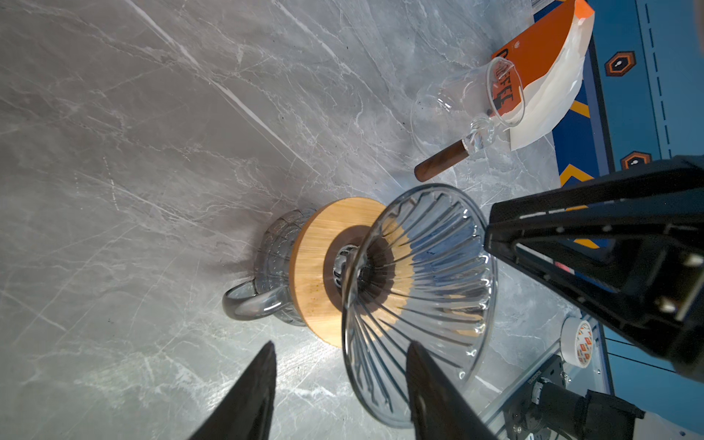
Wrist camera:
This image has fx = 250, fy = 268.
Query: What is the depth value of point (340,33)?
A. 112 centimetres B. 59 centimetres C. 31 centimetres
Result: C. 31 centimetres
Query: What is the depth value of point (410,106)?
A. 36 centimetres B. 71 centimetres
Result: A. 36 centimetres
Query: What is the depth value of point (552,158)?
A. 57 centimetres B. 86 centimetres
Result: A. 57 centimetres
